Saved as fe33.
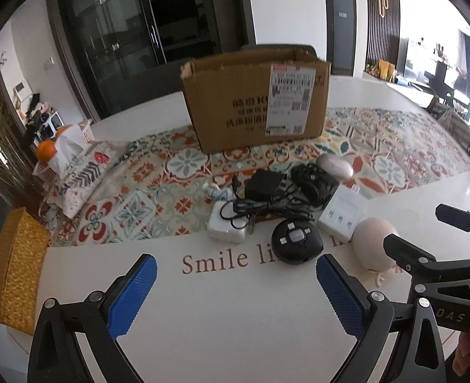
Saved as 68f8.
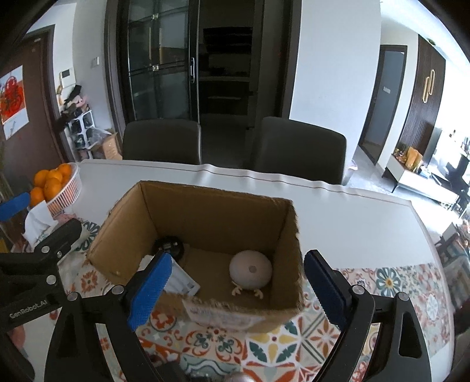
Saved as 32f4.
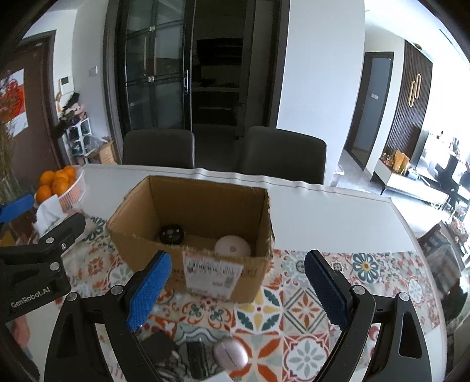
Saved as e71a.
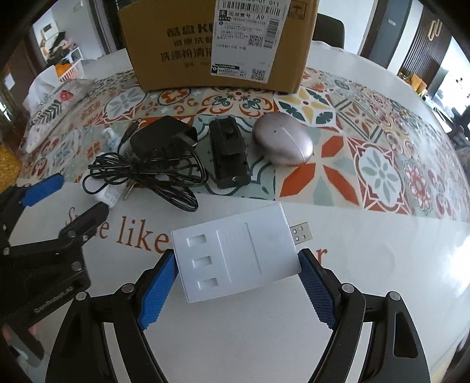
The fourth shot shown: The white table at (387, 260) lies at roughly 12.7 cm from the camera.
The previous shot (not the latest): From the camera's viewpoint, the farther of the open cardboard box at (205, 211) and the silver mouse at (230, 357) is the open cardboard box.
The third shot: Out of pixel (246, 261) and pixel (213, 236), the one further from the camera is pixel (213, 236).
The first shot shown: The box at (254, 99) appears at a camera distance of 27.9 cm.
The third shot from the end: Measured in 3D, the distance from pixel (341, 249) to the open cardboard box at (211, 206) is 30.0 cm.
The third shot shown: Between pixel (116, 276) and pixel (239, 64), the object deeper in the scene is pixel (239, 64).
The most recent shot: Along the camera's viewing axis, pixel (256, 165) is 16.4 cm out.
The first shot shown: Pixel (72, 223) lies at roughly 29.5 cm from the camera.
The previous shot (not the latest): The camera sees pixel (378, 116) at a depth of 237.4 cm.
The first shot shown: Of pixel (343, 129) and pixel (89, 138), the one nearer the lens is pixel (343, 129).
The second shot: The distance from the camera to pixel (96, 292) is 24.1 cm.
